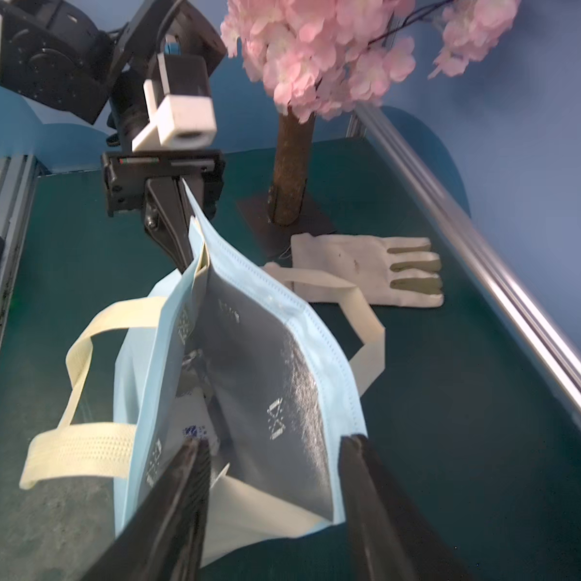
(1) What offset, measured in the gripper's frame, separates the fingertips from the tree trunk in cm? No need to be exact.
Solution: Right by 4 cm, then up by 5 cm, then forward by 43 cm.
